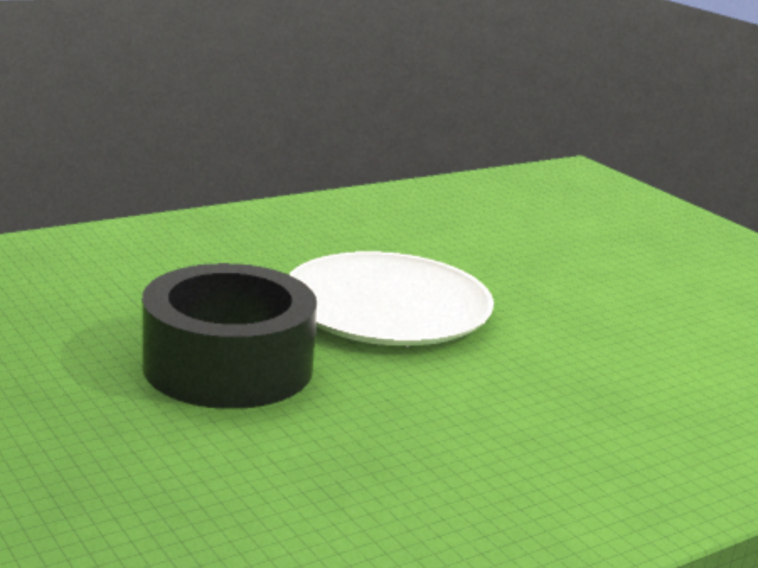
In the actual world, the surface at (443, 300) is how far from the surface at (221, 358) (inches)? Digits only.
9

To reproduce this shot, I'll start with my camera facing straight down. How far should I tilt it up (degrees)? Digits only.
66

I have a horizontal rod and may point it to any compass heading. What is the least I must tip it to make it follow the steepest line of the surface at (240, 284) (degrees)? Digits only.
90

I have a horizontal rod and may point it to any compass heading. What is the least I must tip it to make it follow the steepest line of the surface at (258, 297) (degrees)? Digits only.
90

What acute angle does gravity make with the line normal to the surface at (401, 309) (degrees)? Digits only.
0

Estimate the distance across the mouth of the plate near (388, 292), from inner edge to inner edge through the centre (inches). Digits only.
6

